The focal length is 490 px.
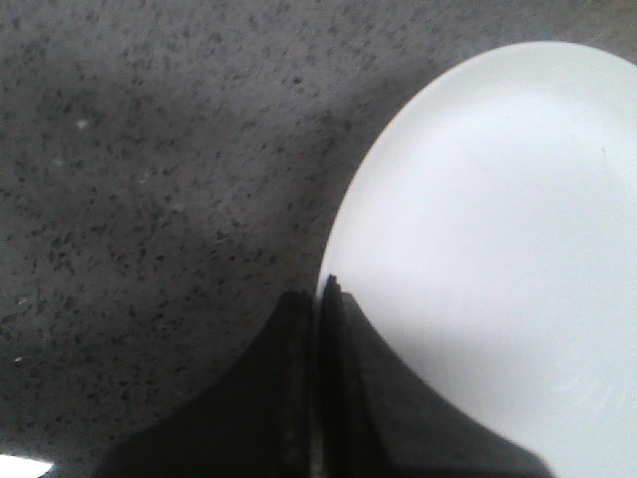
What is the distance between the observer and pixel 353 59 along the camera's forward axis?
0.193 m

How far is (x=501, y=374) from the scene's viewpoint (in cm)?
17.5

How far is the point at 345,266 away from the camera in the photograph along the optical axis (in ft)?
0.508

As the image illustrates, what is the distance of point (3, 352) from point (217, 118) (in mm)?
95

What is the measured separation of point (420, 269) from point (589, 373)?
83 mm

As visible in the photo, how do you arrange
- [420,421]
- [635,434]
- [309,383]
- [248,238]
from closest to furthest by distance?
[420,421], [309,383], [248,238], [635,434]

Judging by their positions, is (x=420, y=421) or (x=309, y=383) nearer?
(x=420, y=421)

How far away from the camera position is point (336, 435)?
0.083 metres

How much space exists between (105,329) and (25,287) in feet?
0.082

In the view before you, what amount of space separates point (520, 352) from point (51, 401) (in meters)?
0.153

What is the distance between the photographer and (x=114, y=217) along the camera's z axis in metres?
0.153

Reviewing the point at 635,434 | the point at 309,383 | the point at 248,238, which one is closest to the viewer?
the point at 309,383

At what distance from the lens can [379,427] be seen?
63mm

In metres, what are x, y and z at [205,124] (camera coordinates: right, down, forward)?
(-0.039, -0.032, 0.168)

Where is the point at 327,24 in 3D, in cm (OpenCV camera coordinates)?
(0.3, -7.5, 19.2)

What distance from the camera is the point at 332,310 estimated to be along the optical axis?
0.112 metres

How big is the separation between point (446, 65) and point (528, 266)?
0.091 m

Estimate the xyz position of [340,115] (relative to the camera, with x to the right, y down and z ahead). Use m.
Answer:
(0.008, -0.039, 0.187)

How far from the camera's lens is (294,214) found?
0.174 meters

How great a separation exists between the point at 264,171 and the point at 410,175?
51 mm

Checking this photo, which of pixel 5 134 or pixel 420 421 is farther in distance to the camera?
pixel 5 134

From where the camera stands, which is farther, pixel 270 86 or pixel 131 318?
pixel 270 86

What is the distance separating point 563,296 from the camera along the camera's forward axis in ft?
0.602
